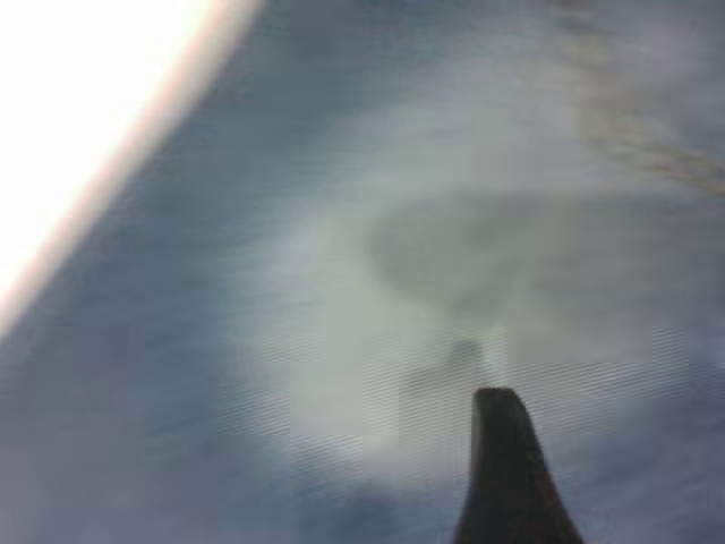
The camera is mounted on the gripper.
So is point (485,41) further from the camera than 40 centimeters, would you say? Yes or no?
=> No
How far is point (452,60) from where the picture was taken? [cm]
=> 17.2 centimeters
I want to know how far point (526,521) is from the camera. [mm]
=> 84 millimeters
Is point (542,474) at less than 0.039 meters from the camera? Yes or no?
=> No
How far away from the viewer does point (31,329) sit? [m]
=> 0.174 meters
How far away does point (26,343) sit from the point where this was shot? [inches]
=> 6.8 inches
